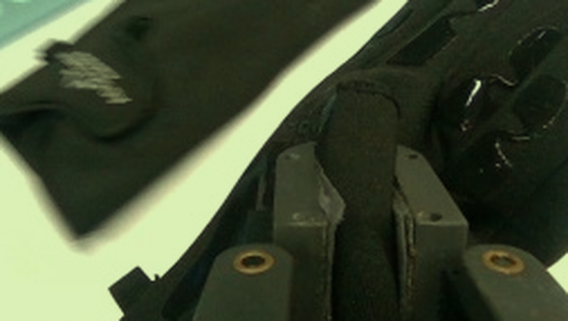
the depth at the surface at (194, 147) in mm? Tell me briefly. The surface at (194, 147) sits about 195mm away.
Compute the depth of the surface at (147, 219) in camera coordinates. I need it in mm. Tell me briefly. Close to 186mm.
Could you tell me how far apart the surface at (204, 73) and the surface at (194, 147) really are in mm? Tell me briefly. approx 32mm
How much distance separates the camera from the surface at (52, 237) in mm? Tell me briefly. Its depth is about 186mm.
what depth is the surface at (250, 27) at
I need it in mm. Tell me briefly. Around 214mm.
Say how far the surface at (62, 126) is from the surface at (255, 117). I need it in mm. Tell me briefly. roughly 74mm
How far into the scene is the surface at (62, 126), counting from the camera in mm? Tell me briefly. The depth is 188mm.
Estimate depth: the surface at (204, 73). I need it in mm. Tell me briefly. About 204mm.
